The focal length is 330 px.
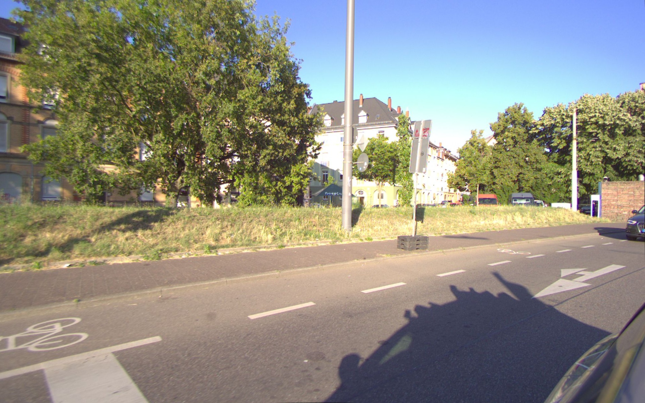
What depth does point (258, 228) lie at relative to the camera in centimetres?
964

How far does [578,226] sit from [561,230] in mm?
3761

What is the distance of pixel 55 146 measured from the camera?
17688 mm

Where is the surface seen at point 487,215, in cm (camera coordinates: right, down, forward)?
(898, 88, 1763)

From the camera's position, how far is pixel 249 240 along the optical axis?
880 cm

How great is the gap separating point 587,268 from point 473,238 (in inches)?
167

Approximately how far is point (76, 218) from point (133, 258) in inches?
81.8

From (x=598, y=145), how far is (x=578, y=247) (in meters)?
40.1

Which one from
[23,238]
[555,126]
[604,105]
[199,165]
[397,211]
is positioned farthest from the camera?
[555,126]

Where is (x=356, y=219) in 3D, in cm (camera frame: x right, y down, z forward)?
(142, 79, 1233)

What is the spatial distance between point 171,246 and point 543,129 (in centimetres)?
5372

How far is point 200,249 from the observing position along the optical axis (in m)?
7.73

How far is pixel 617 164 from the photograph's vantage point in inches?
1586

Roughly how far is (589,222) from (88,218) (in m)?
26.7

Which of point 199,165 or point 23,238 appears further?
point 199,165

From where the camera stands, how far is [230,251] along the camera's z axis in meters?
7.98

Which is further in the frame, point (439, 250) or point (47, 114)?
point (47, 114)

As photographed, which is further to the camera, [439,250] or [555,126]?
[555,126]

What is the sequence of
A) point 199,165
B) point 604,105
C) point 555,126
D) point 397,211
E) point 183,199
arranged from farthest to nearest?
1. point 555,126
2. point 604,105
3. point 183,199
4. point 199,165
5. point 397,211

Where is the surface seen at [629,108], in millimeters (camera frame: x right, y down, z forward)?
(39513, -10848, 42328)

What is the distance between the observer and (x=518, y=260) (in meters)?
8.08

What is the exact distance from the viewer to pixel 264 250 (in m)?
8.24

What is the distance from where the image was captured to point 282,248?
27.9ft
